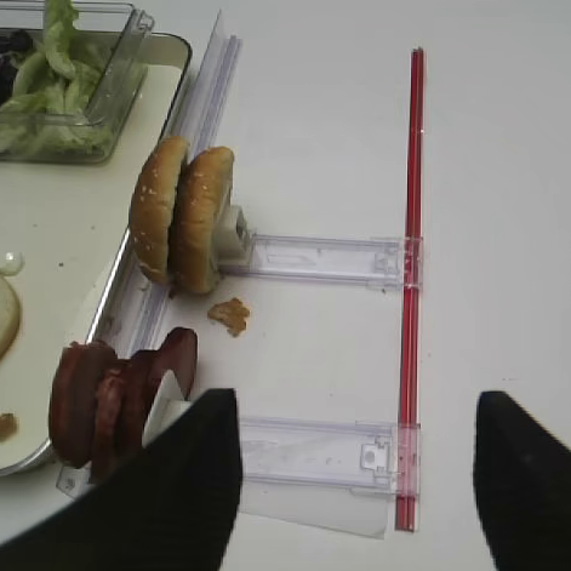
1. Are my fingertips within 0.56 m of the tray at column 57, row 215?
Yep
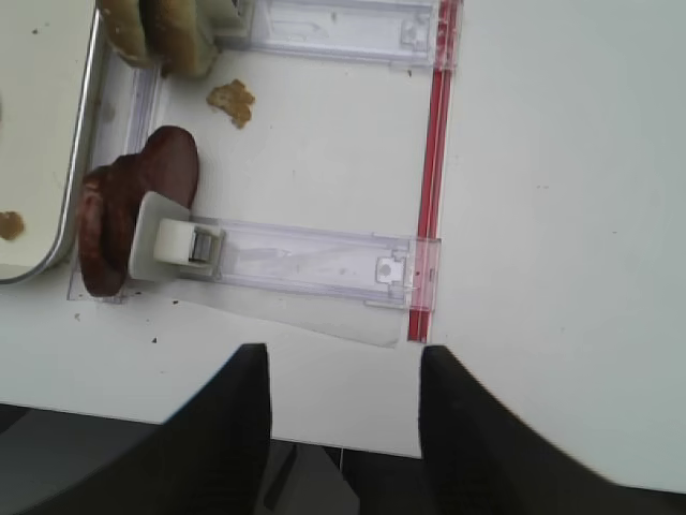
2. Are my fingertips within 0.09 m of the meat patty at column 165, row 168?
Nope
